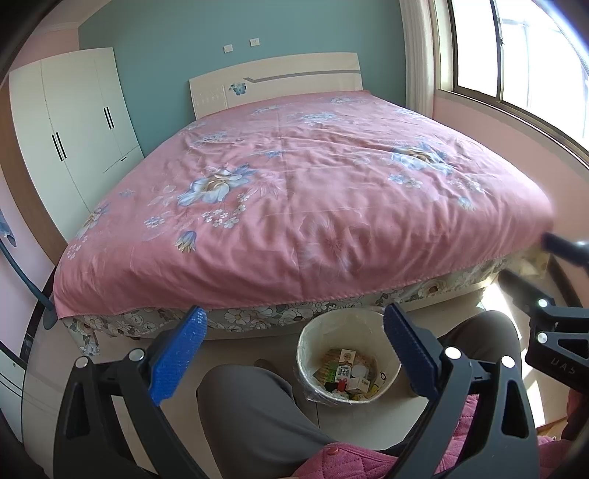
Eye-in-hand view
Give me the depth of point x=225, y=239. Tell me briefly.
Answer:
From the viewpoint of this photo, point x=225, y=239 is 410 millimeters away.
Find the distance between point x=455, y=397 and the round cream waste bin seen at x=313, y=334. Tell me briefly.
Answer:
Straight-line distance, point x=455, y=397 to the round cream waste bin seen at x=313, y=334: 537 millimeters.
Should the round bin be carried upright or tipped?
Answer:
Upright
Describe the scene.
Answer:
A large bed with a pink floral cover fills a bright bedroom with a teal wall, a white wardrobe and a window. In front of it, a lined bin holding some rubbish stands on the floor between a person's legs. Dark gripper parts, some with blue pads, show at the edges.
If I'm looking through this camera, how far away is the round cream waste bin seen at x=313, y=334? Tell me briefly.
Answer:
The round cream waste bin seen at x=313, y=334 appears at a camera distance of 550 millimeters.
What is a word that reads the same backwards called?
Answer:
A palindrome
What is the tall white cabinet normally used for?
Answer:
Storing clothes
